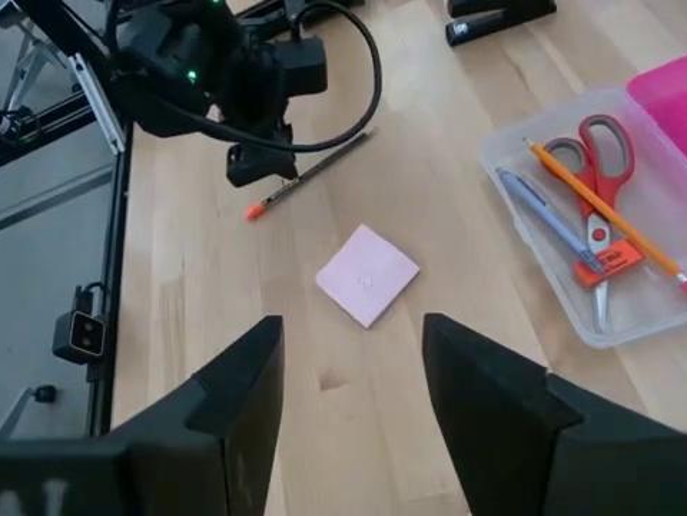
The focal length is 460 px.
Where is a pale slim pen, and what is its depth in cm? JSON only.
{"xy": [518, 187], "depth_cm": 42.4}
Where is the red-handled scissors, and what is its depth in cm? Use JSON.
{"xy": [600, 164], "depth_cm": 40.8}
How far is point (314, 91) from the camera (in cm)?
42.2
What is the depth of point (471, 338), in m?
0.088
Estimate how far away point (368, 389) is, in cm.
39.6
